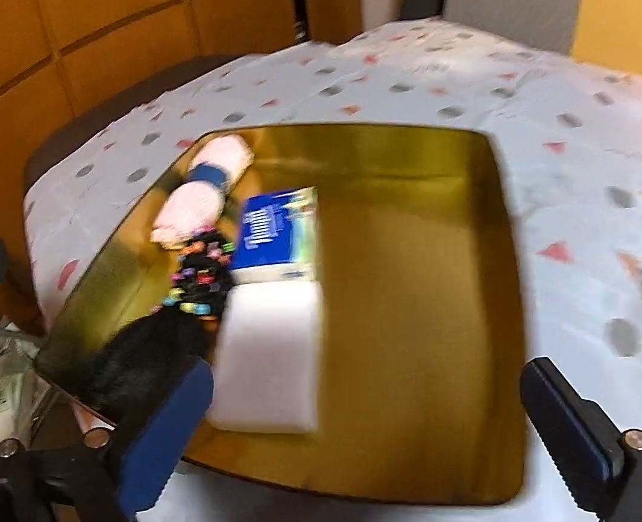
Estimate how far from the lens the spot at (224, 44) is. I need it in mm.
936 millimeters.
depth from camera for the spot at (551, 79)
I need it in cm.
45.1 centimeters.
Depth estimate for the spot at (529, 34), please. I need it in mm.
691 millimeters.
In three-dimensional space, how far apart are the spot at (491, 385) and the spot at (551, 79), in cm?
52.0 centimeters.
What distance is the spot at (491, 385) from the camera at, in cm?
18.6 centimeters.
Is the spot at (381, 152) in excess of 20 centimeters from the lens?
Yes.
